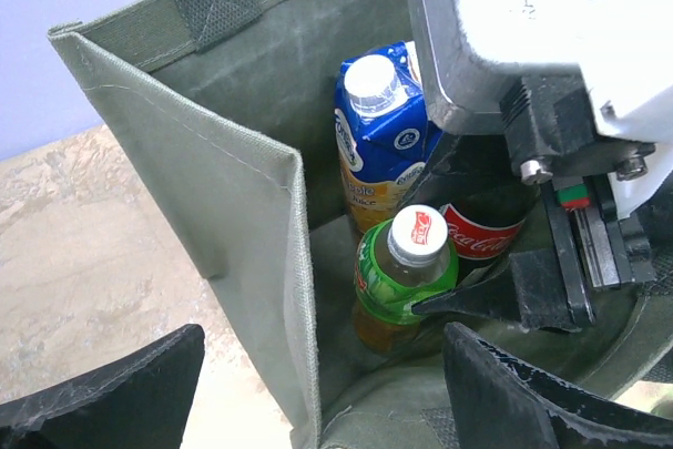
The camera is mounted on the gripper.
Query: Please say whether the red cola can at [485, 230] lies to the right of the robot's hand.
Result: Yes
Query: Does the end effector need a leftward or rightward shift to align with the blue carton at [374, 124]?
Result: Right
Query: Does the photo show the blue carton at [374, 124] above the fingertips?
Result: Yes
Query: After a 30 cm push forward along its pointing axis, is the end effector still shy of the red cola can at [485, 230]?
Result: No
